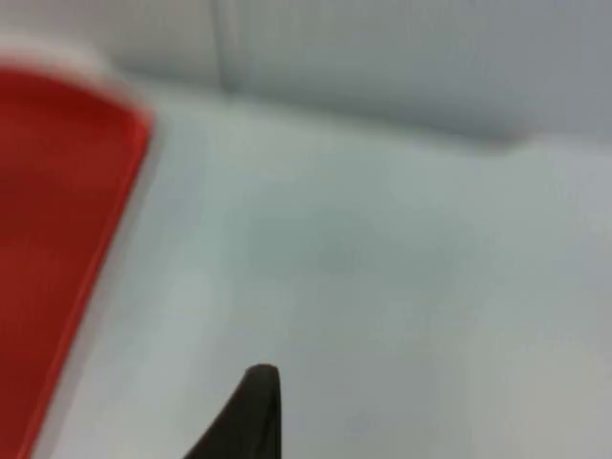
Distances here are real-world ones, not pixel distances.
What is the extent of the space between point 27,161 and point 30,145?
1.6 centimetres

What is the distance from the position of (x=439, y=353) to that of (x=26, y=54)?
0.45m

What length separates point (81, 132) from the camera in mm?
492

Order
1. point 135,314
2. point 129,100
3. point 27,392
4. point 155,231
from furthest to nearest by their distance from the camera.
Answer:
1. point 129,100
2. point 155,231
3. point 135,314
4. point 27,392

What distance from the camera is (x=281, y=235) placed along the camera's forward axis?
17.97 inches

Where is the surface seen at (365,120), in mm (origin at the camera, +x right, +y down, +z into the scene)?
(54, -111, 518)

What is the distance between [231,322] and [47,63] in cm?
30.9

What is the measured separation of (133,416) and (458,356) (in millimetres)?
226

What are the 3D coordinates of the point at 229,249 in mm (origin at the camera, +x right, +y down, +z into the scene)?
(-59, 2, 449)

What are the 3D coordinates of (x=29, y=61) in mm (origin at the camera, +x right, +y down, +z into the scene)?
(-251, -168, 535)

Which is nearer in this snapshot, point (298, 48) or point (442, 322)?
point (442, 322)

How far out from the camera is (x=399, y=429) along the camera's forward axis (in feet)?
1.28

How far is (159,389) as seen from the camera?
39.5 cm

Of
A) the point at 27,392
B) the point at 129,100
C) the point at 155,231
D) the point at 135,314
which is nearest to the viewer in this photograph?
the point at 27,392

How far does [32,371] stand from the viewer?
39.4 cm

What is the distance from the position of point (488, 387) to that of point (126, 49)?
0.43 metres

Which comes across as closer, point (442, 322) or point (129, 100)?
point (442, 322)

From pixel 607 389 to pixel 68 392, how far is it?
368 mm

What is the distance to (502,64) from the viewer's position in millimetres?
471

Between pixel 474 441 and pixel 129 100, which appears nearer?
pixel 474 441

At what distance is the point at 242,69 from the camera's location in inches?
21.21

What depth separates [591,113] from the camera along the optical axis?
0.50 m

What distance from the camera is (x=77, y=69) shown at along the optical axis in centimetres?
53.3
